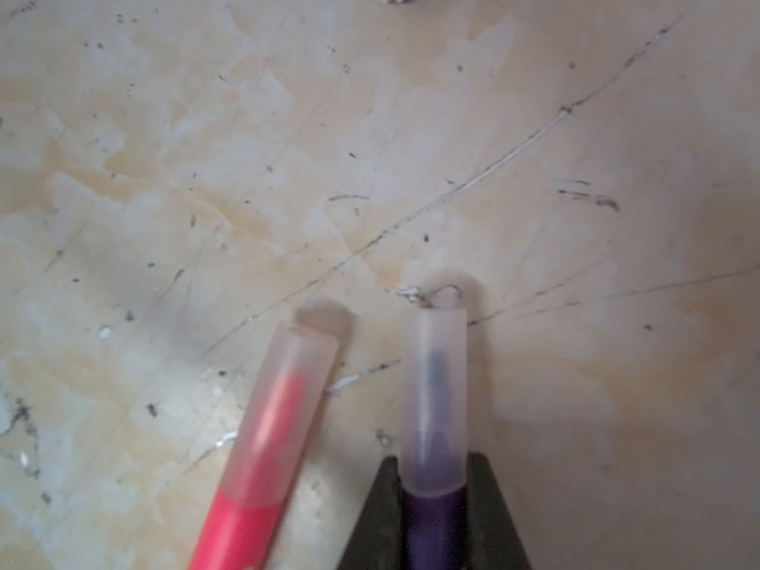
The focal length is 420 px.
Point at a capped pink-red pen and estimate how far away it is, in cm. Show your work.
Pixel: (245, 495)
Edge pixels: (223, 472), (289, 496)
Size in pixels = √((289 − 223)² + (496 − 472)²) = 70 px
Actual size ≈ 1.6 cm
Depth = focal length × actual size ÷ size in pixels = 420 × 1.6 ÷ 70 = 9.6 cm
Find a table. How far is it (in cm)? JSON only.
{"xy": [740, 203], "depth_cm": 10.9}
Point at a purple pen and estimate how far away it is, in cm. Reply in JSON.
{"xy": [432, 542], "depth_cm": 8.1}
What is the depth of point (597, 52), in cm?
11.4
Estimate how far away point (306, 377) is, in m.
0.100
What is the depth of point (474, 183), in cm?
11.1
